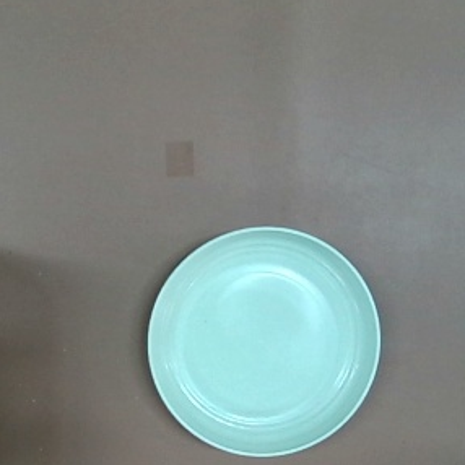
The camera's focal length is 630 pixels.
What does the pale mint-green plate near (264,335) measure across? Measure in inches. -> 7.8 inches
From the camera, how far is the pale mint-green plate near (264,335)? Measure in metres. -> 0.554 metres
